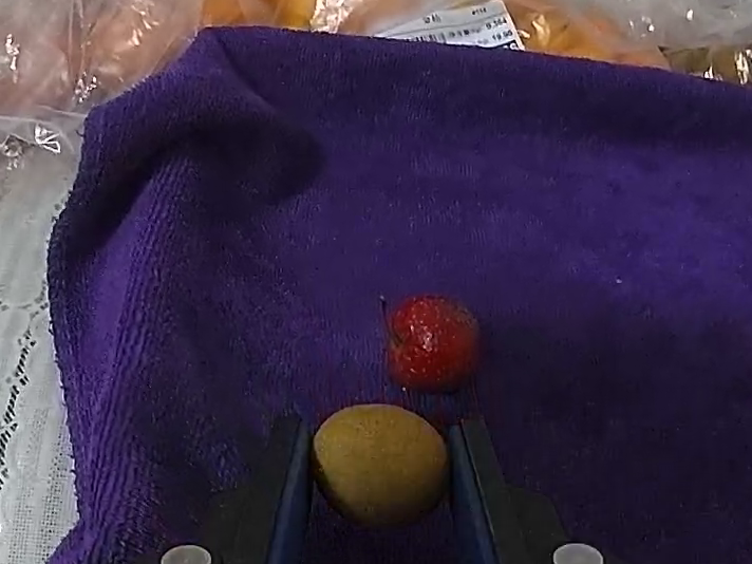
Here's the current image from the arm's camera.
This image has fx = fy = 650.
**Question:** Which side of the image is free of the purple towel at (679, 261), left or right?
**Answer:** Left

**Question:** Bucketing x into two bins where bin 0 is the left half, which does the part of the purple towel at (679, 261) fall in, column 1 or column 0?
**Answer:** Column 1

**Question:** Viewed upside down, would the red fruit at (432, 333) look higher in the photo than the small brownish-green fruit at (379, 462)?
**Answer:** No

